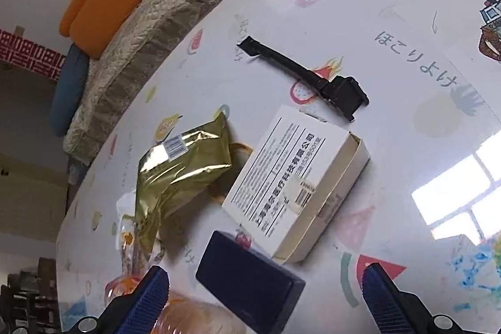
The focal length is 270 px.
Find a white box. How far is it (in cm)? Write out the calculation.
Position in the image: (306, 163)
Endpoints: (256, 241), (330, 123)
Apparent size = √((330 − 256)² + (241 − 123)²) = 139 px
Actual size ≈ 8.7 cm
Distance from the camera = focal length × actual size ÷ apparent size = 270 × 8.7 ÷ 139 = 16.9 cm
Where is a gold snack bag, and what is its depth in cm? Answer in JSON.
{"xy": [191, 157], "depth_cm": 23.1}
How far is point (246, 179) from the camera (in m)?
0.188
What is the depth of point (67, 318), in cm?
57.4
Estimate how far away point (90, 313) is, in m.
0.446
